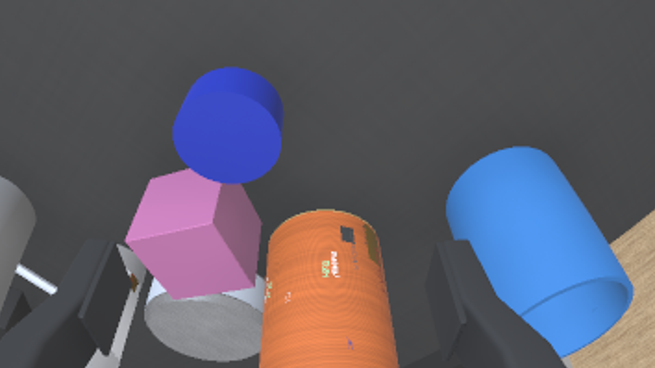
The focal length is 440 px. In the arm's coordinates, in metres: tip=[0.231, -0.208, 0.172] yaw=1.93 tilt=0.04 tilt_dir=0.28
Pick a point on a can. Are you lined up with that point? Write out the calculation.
Can: at (326, 333)
Going straight down, the gripper lands at: (286, 100)
Offset right in the picture ≈ 0.017 m
Offset up in the picture ≈ -0.066 m
Picture right, in the arm's axes = (cos(yaw), sin(yaw)) = (cos(1.93), sin(1.93)) = (-0.352, 0.936)
Picture up, in the arm's axes = (-sin(yaw), cos(yaw)) = (-0.936, -0.352)
Move = offset right × picture right + offset up × picture up = 0.017 × (-0.352, 0.936) + (-0.066) × (-0.936, -0.352) = (0.056, 0.039) m
Goal = tip + move = (0.231, -0.208) + (0.056, 0.039) = (0.287, -0.169) m
Distance to move = √(0.056² + 0.039²) = 0.068 m
Lined up (within 0.02 m)? 0.068 ≥ 0.02, so no
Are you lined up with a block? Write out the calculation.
Block: at (197, 235)
Going straight down, the gripper lands at: (286, 100)
Offset right in the picture ≈ -0.040 m
Offset up in the picture ≈ -0.041 m
Picture right, in the arm's axes = (cos(yaw), sin(yaw)) = (cos(1.93), sin(1.93)) = (-0.352, 0.936)
Picture up, in the arm's axes = (-sin(yaw), cos(yaw)) = (-0.936, -0.352)
Move = offset right × picture right + offset up × picture up = -0.040 × (-0.352, 0.936) + (-0.041) × (-0.936, -0.352) = (0.052, -0.023) m
Goal = tip + move = (0.231, -0.208) + (0.052, -0.023) = (0.283, -0.231) m
Distance to move = √(0.052² + (-0.023)²) = 0.057 m
Lined up (within 0.02 m)? 0.057 ≥ 0.02, so no
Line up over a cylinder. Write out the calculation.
Cylinder: at (230, 126)
Going straight down, the gripper lands at: (286, 100)
Offset right in the picture ≈ -0.023 m
Offset up in the picture ≈ 0.000 m
Picture right, in the arm's axes = (cos(yaw), sin(yaw)) = (cos(1.93), sin(1.93)) = (-0.352, 0.936)
Picture up, in the arm's axes = (-sin(yaw), cos(yaw)) = (-0.936, -0.352)
Move = offset right × picture right + offset up × picture up = -0.023 × (-0.352, 0.936) + 0.000 × (-0.936, -0.352) = (0.008, -0.022) m
Goal = tip + move = (0.231, -0.208) + (0.008, -0.022) = (0.239, -0.230) m
Distance to move = √(0.008² + (-0.022)²) = 0.023 m
Lined up already (within 0.02 m)? 0.023 ≥ 0.02, so no
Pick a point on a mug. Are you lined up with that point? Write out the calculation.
Mug: at (539, 246)
Going straight down, the gripper lands at: (286, 100)
Offset right in the picture ≈ 0.107 m
Offset up in the picture ≈ -0.033 m
Picture right, in the arm's axes = (cos(yaw), sin(yaw)) = (cos(1.93), sin(1.93)) = (-0.352, 0.936)
Picture up, in the arm's axes = (-sin(yaw), cos(yaw)) = (-0.936, -0.352)
Move = offset right × picture right + offset up × picture up = 0.107 × (-0.352, 0.936) + (-0.033) × (-0.936, -0.352) = (-0.007, 0.112) m
Goal = tip + move = (0.231, -0.208) + (-0.007, 0.112) = (0.224, -0.096) m
Distance to move = √((-0.007)² + 0.112²) = 0.112 m
Lined up (within 0.02 m)? 0.112 ≥ 0.02, so no
